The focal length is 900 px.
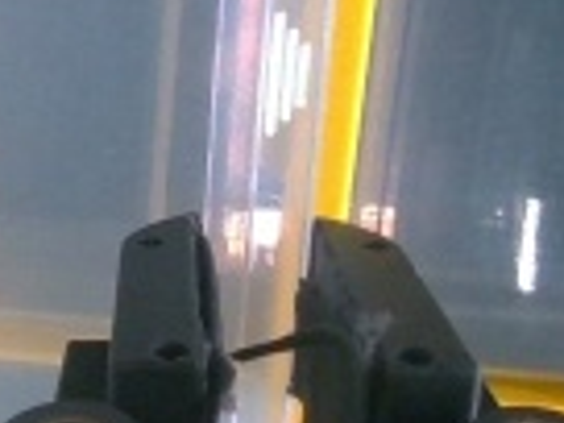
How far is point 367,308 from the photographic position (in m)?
0.09

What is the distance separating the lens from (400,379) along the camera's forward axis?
79 mm

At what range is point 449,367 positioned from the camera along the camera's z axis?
79 mm

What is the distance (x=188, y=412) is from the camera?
7.8 centimetres
